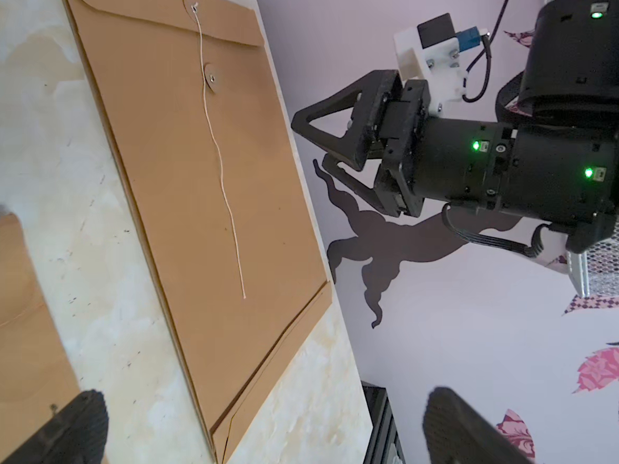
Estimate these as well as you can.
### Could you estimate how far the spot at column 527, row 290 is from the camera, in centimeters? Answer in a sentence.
I'd say 47.3 centimeters.

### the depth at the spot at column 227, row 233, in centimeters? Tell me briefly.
Around 28.6 centimeters.

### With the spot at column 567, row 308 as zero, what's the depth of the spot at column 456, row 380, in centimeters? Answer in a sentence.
The spot at column 456, row 380 sits 8.0 centimeters further back.

